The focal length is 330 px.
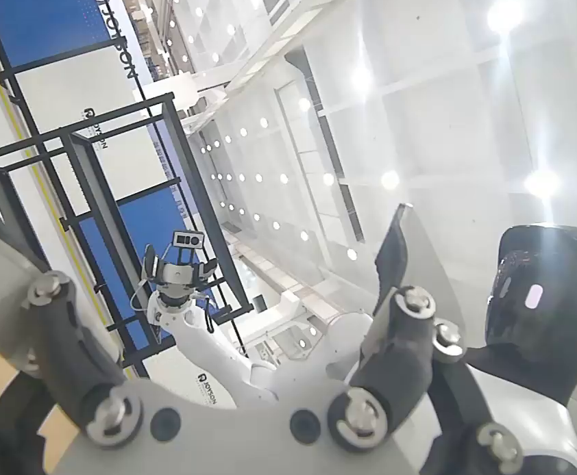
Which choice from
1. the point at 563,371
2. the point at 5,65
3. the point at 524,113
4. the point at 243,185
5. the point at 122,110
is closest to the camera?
the point at 563,371

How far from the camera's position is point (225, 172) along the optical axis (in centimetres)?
632.2

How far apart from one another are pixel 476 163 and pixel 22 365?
499.8cm

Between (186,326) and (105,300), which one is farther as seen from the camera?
(105,300)

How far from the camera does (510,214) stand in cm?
429.0

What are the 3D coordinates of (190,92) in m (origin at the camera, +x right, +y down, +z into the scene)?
(-1.594, -2.384, 4.997)

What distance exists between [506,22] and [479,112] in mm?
998

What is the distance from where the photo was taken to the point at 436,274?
102 mm

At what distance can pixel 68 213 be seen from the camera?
8.929ft

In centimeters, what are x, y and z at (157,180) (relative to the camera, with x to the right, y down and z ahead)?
(-123.3, -53.0, 293.6)

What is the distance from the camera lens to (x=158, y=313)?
67.6 centimetres

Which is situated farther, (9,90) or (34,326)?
(9,90)

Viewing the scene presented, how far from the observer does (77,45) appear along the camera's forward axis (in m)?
2.371

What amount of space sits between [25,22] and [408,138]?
15.296ft

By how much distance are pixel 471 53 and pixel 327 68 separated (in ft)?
6.420

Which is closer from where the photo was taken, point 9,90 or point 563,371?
point 563,371

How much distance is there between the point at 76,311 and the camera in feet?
0.244

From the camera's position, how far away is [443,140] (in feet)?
14.673

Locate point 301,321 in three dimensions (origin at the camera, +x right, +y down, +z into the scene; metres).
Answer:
(0.221, 1.477, 6.156)

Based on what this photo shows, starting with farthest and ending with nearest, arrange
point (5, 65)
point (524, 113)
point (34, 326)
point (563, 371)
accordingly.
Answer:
point (524, 113)
point (5, 65)
point (563, 371)
point (34, 326)

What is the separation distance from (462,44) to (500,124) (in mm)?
1053

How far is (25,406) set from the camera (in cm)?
7.2

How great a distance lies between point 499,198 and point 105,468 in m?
4.988
